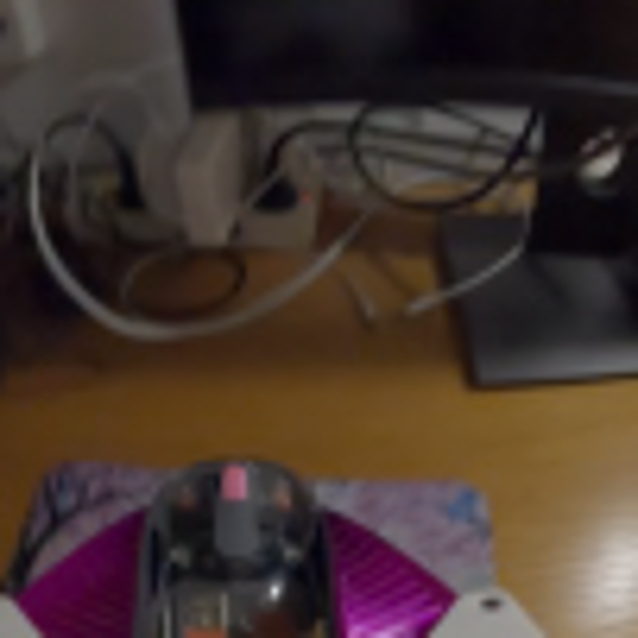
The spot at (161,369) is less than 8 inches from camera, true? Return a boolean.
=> false
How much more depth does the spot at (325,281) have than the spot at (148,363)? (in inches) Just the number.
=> 2.3
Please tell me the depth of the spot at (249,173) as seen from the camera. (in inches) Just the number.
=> 18.4
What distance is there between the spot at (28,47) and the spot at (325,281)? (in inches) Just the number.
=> 14.1
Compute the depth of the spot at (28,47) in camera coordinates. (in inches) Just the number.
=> 16.7
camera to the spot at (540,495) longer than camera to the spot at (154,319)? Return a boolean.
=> false
